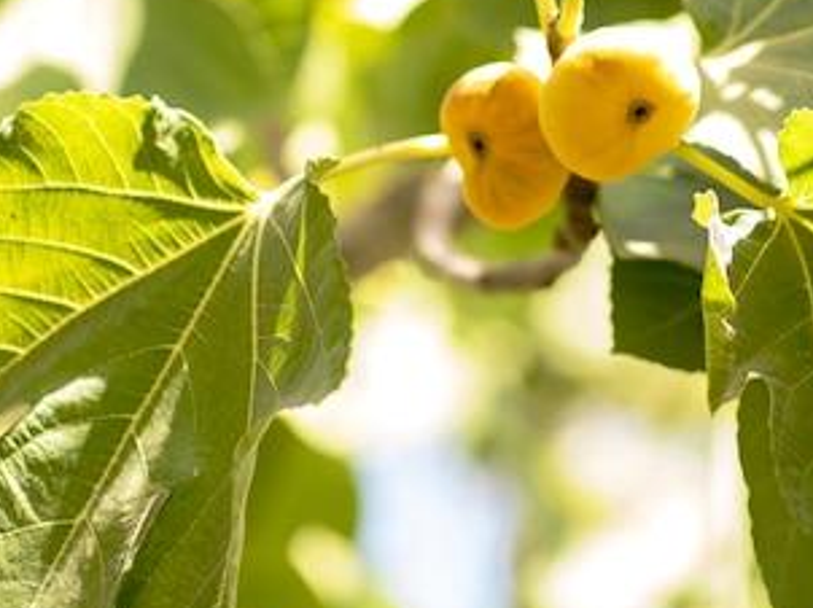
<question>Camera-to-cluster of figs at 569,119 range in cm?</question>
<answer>75.4 cm.</answer>
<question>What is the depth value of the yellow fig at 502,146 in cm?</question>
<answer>77.9 cm.</answer>
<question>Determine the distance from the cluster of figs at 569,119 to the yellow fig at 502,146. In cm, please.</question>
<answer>3.1 cm.</answer>
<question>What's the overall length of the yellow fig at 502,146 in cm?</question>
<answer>3.9 cm.</answer>
